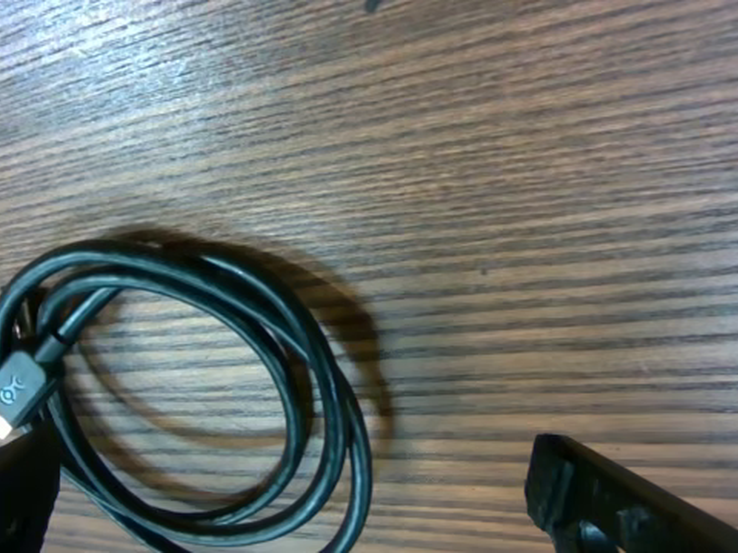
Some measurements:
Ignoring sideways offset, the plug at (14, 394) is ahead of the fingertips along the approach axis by 35 millimeters.
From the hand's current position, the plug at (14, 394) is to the left.
